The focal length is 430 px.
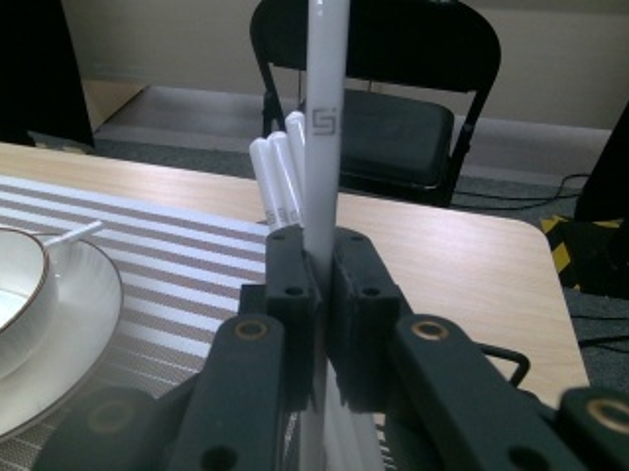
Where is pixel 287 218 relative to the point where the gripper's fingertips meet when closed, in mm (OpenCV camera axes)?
(-8, -12, 34)

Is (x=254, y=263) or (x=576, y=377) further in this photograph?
(x=254, y=263)

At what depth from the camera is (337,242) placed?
3.90 inches

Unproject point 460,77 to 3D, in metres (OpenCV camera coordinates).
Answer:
(0.249, -0.271, 0.753)

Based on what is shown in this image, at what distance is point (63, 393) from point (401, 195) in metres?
0.773

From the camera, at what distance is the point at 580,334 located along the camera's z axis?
1.135m

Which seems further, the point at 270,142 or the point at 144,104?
the point at 144,104

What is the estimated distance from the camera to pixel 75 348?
0.964ft

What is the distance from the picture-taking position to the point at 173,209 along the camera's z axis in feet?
1.391

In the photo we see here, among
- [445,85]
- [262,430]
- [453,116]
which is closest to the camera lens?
[262,430]

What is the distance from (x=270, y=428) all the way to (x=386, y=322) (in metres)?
0.033

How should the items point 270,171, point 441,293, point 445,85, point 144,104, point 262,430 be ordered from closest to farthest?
1. point 262,430
2. point 270,171
3. point 441,293
4. point 445,85
5. point 144,104

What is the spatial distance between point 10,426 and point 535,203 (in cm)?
161.6

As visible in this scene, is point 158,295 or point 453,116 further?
point 453,116

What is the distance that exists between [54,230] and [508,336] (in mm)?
409

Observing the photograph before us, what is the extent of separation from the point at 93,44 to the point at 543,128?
1732mm

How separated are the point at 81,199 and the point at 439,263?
1.190ft

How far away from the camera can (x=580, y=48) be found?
129.5 centimetres

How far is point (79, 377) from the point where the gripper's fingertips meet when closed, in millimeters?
221

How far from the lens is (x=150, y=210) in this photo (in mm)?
420

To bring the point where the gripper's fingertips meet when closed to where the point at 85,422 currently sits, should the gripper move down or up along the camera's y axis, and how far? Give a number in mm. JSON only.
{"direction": "down", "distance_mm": 17}

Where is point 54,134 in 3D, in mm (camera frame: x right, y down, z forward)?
(-941, -367, 1458)

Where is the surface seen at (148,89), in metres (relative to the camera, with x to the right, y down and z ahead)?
(-0.865, -0.764, 2.149)

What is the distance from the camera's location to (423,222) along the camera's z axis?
0.424 metres

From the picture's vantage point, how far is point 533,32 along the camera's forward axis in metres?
1.283

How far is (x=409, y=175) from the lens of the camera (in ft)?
2.958

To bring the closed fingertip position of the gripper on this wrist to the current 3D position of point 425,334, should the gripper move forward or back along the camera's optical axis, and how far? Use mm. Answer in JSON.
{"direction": "back", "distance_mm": 41}
